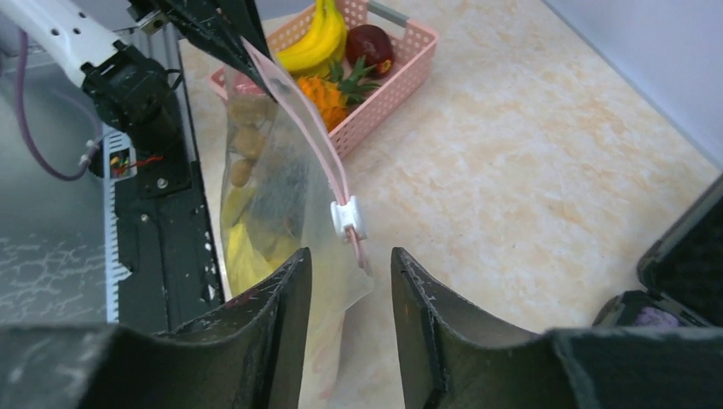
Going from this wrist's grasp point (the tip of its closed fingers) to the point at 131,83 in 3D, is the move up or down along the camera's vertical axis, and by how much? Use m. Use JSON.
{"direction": "up", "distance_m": 0.167}

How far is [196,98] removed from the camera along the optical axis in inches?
23.89

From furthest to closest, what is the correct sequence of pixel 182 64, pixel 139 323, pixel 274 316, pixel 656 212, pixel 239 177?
pixel 182 64, pixel 656 212, pixel 139 323, pixel 239 177, pixel 274 316

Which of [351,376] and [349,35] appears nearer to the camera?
[351,376]

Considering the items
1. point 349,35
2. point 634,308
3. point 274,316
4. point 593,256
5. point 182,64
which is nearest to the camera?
point 274,316

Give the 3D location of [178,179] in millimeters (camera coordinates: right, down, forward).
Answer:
(-258, -39, 517)

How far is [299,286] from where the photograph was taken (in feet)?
0.377

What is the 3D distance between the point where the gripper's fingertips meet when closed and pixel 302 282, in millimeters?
33

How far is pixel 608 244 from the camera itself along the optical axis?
18.49 inches

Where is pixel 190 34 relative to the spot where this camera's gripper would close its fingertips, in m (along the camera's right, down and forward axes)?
(-0.100, -0.126, 0.074)

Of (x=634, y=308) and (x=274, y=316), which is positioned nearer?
(x=274, y=316)

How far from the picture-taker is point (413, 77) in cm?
56.0

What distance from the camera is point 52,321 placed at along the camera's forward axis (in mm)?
420

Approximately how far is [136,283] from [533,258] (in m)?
0.489

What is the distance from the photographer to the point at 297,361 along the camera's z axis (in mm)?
110

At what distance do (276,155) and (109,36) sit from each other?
1.095 feet

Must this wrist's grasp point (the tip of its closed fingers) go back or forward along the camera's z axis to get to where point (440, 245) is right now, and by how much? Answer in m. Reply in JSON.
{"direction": "forward", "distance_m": 0.323}

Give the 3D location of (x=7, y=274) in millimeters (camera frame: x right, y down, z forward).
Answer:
(-435, 83, 448)

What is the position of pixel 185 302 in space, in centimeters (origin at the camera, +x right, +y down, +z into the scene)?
(-20.9, 11.3, 43.4)

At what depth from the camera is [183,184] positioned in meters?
0.513

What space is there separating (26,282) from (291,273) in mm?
511

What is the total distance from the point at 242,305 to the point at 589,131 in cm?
62.5

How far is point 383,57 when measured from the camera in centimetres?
57.6

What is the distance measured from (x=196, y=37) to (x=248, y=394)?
0.223 metres

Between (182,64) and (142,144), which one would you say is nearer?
(142,144)

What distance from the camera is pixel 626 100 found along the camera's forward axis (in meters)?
0.597

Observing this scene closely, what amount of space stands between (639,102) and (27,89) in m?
1.015
